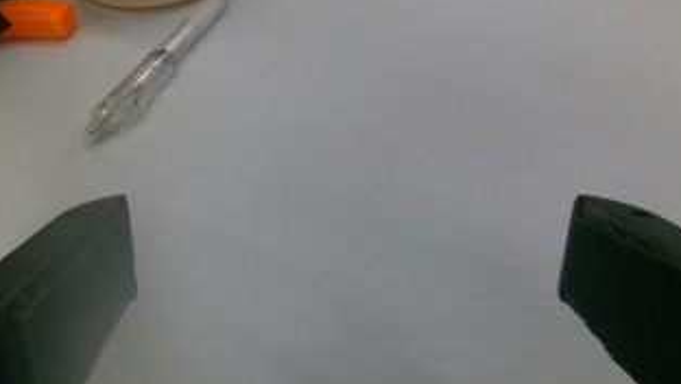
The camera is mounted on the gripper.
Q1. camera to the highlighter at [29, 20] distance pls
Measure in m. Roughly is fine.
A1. about 0.24 m

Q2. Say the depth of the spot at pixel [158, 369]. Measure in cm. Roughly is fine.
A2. about 13 cm

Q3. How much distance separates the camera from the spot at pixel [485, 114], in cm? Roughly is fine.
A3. about 22 cm

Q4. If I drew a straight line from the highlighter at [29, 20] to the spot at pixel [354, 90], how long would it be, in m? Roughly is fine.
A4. about 0.18 m

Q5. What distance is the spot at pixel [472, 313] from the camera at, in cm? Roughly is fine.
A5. about 15 cm

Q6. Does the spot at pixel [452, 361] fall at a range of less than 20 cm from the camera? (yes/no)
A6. yes

